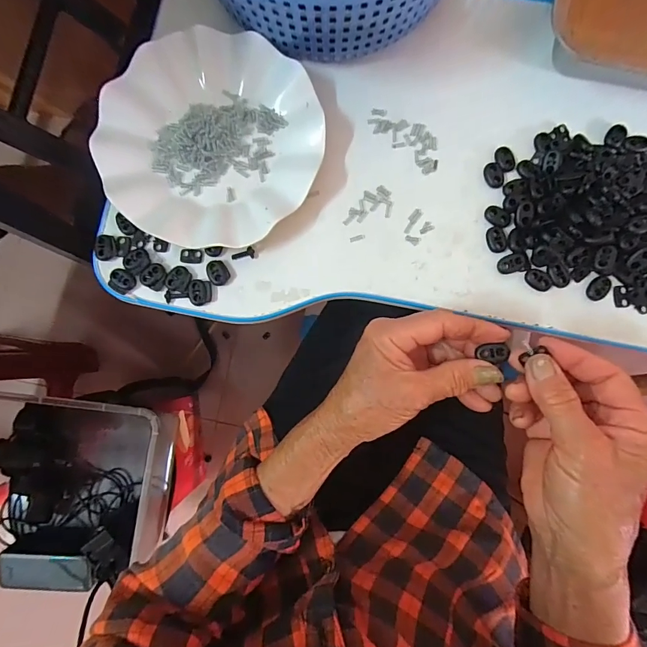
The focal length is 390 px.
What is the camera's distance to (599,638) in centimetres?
23.5

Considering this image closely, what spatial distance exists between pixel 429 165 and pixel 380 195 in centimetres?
5.0

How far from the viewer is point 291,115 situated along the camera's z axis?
1.077ft

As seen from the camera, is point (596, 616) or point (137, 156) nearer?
point (596, 616)

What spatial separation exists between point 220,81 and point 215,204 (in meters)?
0.112

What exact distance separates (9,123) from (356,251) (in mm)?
384

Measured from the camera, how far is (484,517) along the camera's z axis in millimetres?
383

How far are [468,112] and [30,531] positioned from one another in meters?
0.824

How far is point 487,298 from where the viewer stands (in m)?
0.319

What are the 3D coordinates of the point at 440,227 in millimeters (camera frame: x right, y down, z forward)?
(98, -80, 326)

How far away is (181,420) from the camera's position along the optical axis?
825 millimetres

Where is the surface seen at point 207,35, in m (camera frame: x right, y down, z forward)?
(-0.098, -0.243, 0.328)

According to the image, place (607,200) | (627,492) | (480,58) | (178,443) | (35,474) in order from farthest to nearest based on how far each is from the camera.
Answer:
(178,443) > (35,474) > (480,58) > (607,200) > (627,492)

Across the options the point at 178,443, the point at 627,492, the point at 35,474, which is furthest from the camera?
the point at 178,443

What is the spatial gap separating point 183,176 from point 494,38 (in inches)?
11.84

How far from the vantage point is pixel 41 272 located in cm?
109.6

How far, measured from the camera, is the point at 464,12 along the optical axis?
351 millimetres

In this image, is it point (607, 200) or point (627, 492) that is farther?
point (607, 200)

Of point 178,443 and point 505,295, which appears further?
point 178,443

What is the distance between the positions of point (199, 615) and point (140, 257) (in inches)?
10.84

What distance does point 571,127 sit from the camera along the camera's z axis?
334mm

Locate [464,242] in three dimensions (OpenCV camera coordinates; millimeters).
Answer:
(117, -67, 323)
